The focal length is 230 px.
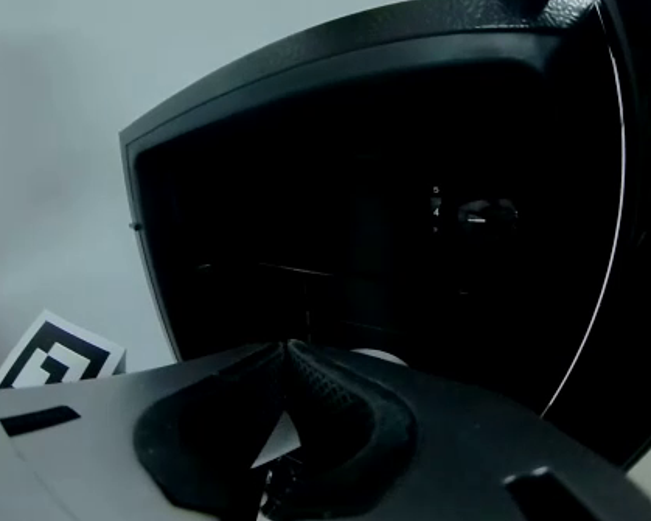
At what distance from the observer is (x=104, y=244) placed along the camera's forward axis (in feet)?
1.056

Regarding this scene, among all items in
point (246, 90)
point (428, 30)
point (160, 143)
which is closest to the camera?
point (428, 30)

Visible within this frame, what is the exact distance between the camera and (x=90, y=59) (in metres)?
0.198

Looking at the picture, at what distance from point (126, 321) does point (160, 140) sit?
1.374 ft

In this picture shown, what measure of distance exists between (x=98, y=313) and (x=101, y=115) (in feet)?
1.249

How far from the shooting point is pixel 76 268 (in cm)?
28.0

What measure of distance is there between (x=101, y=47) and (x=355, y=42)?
52.9cm

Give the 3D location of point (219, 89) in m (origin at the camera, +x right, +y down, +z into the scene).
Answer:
(-0.067, -0.112, 0.118)

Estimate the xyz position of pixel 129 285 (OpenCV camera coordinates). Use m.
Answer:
(-0.389, 0.065, 0.379)

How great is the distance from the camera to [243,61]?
0.106m

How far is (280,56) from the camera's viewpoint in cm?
9.8

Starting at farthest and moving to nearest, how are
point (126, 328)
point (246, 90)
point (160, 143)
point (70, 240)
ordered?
point (126, 328)
point (70, 240)
point (160, 143)
point (246, 90)

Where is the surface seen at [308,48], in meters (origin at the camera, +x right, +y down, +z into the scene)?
(-0.005, -0.108, 0.092)

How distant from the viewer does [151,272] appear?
0.237 meters

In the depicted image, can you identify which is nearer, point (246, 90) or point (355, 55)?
point (355, 55)

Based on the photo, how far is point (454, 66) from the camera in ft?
0.248

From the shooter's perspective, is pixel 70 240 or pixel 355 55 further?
pixel 70 240

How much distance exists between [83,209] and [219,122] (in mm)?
378

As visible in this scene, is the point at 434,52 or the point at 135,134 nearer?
the point at 434,52

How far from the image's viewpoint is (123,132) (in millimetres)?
178

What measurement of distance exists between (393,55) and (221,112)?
11.1 cm

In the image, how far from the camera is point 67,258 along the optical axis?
0.262 meters

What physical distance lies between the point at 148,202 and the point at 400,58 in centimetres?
26.6
